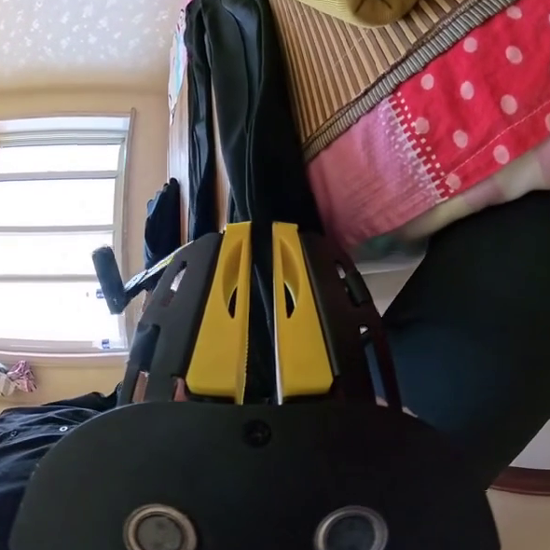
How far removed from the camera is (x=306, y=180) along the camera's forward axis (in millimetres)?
195

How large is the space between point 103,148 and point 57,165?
43.5cm

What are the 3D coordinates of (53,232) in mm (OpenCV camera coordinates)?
(-1723, -266, 1575)

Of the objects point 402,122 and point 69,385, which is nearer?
point 402,122

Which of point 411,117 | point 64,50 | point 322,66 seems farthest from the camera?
point 64,50

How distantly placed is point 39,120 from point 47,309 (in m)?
1.539

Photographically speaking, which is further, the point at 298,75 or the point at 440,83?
the point at 298,75

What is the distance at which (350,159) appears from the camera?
0.156 metres

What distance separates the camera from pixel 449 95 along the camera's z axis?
8.8 centimetres

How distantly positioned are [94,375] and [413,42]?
217.3 cm

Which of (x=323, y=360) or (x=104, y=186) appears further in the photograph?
(x=104, y=186)

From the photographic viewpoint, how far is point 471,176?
100 millimetres

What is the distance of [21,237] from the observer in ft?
4.736

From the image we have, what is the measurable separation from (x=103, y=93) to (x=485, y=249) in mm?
2616

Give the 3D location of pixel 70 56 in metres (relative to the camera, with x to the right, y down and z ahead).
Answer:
(-1.529, -1.563, 1.105)

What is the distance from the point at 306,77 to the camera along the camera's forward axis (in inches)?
6.98

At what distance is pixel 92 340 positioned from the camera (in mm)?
1671

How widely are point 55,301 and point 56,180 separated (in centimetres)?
99.1

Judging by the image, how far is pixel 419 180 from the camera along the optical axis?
125 millimetres

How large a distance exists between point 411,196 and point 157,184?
2074mm

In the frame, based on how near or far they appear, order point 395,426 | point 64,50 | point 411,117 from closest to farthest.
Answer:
point 395,426 < point 411,117 < point 64,50

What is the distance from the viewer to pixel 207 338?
0.237 feet

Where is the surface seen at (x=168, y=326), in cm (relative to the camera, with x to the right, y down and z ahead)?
(-3.1, 1.6, 7.3)
